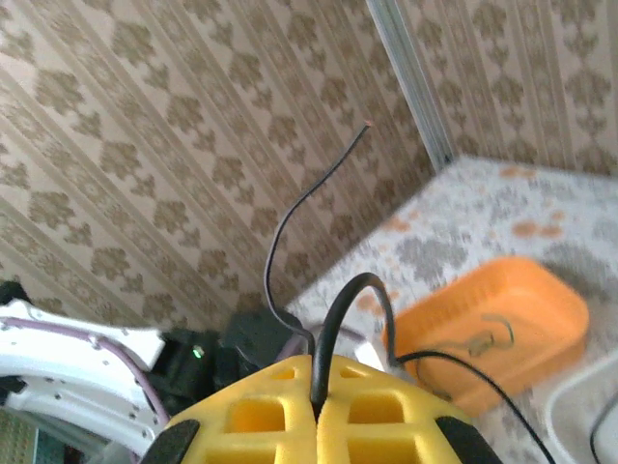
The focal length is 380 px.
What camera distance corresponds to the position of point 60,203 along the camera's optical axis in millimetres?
640

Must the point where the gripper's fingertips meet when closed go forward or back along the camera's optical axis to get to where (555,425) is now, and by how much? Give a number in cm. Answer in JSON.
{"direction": "forward", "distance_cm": 27.6}

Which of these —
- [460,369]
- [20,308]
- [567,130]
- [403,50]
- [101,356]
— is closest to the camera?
[101,356]

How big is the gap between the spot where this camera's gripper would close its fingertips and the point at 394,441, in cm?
3.6

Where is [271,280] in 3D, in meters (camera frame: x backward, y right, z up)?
(-0.863, -0.091, -0.112)

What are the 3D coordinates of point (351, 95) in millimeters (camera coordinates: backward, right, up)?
(-818, 87, 296)

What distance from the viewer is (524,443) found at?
41.9cm

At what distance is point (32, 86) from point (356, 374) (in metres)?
0.714

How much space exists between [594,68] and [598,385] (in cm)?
45.0

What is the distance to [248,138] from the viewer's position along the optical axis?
74.8cm

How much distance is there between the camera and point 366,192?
0.910 metres

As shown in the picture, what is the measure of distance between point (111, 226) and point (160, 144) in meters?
0.175

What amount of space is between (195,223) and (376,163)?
0.437m

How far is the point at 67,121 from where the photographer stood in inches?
24.04

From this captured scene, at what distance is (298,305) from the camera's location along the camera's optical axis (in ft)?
2.612

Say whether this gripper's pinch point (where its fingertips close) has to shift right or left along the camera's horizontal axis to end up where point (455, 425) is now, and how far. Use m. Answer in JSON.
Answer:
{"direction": "right", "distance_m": 0.022}

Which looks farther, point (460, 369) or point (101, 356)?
point (460, 369)

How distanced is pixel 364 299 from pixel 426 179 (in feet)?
1.398

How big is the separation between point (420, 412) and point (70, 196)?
730 mm

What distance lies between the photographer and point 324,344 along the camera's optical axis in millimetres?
80

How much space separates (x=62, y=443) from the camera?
716 mm

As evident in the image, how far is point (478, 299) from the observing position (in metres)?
0.565

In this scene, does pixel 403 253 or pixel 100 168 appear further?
pixel 403 253

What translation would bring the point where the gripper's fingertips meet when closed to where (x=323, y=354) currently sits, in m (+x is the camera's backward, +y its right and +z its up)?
(0.014, 0.001, 0.010)

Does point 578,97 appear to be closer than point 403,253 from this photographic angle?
Yes

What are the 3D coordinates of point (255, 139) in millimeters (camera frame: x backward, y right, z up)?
(-754, -113, 184)

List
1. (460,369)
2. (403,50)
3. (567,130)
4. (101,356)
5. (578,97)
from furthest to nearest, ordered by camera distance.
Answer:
(403,50)
(567,130)
(578,97)
(460,369)
(101,356)
